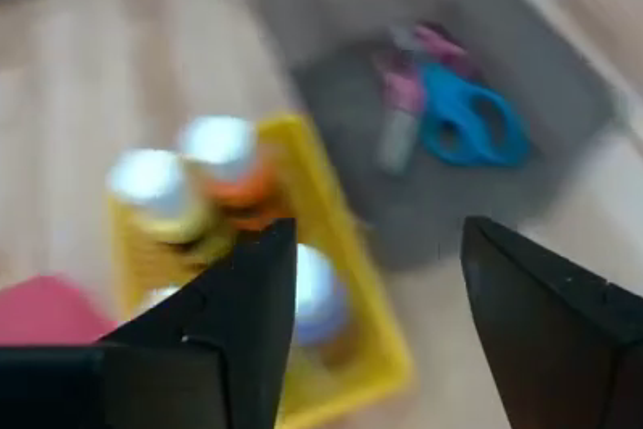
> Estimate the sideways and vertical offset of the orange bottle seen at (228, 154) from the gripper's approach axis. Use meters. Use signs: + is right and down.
(-0.059, 0.023)
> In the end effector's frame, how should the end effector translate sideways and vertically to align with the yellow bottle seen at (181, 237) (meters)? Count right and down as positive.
(-0.085, 0.066)
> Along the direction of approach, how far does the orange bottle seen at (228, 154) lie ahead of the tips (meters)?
0.116
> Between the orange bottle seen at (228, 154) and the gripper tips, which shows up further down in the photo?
the gripper tips
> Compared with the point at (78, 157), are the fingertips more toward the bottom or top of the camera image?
bottom
